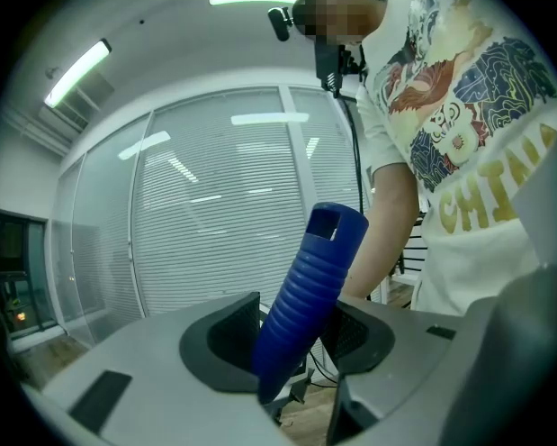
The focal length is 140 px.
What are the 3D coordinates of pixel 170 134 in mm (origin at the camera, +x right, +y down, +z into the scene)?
(-906, -742, 860)

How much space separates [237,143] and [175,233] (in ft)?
2.482

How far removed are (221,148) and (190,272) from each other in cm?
87.6

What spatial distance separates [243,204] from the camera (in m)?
0.843

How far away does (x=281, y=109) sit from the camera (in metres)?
0.956

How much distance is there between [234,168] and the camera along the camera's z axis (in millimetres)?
866

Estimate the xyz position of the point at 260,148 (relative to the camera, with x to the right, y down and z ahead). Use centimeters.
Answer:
(-13.0, -53.2, 89.8)

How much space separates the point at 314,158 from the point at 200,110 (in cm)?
107.0

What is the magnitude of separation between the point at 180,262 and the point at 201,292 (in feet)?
0.773

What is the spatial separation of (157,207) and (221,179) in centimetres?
52.5

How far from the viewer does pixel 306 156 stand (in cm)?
91.6

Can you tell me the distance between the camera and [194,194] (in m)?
0.825

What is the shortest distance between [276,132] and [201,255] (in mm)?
1011

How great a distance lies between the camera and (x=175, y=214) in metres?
0.798

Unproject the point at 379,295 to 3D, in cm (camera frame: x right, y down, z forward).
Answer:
(79.4, 57.5, 84.2)

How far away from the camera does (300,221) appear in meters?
0.865

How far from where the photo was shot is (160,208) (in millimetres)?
794

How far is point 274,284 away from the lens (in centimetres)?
80.1
